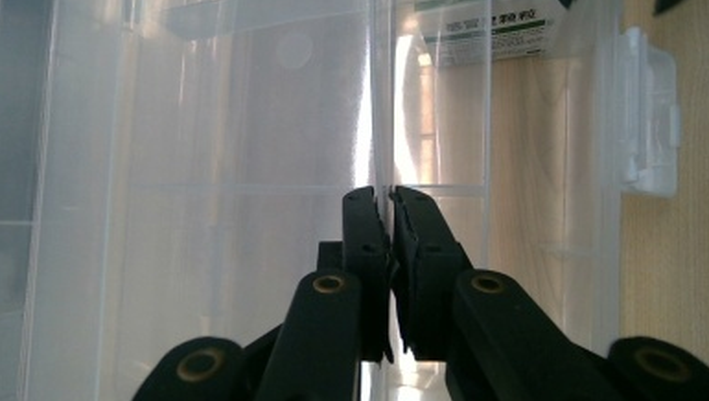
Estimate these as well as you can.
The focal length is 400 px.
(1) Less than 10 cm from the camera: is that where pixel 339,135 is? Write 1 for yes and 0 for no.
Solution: 0
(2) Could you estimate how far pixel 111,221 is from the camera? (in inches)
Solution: That's 9.3 in.
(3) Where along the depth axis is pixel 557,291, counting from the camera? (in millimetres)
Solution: Roughly 249 mm.
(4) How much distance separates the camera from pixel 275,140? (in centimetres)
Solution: It's roughly 20.5 cm from the lens.
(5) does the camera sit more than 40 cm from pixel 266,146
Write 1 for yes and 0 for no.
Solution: 0
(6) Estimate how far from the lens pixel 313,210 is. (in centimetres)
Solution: Depth: 19.4 cm.
